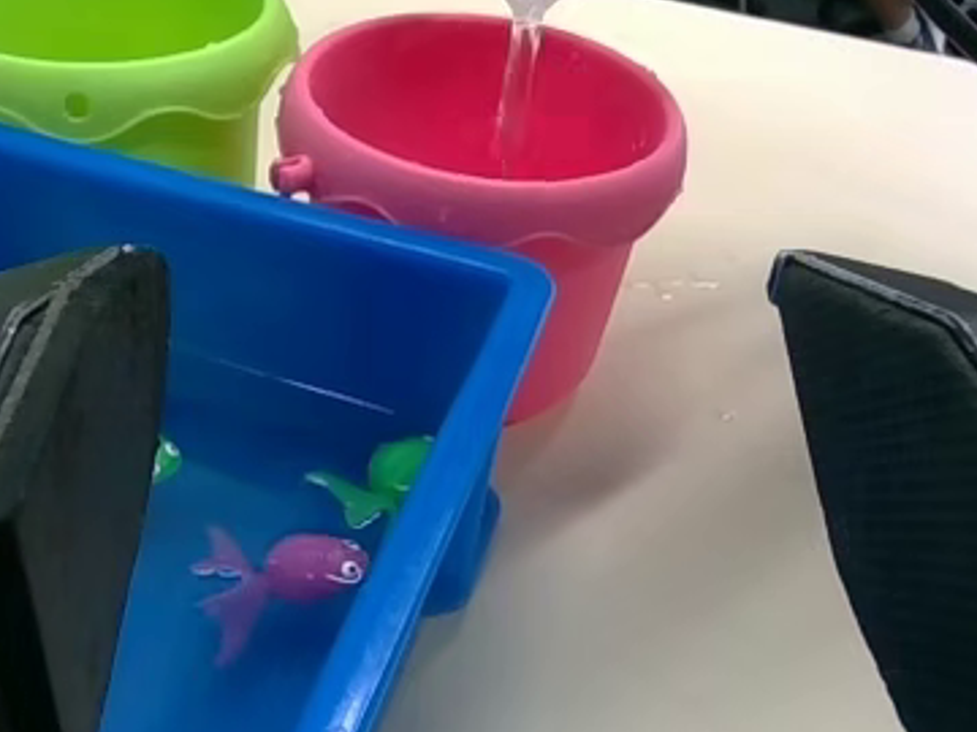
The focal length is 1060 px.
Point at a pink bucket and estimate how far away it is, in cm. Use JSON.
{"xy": [394, 96], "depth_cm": 35.4}
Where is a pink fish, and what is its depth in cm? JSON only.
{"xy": [310, 565], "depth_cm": 25.8}
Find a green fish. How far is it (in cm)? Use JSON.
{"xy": [381, 470], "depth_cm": 28.1}
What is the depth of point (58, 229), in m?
0.29
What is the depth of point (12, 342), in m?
0.07
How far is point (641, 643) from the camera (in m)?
0.27
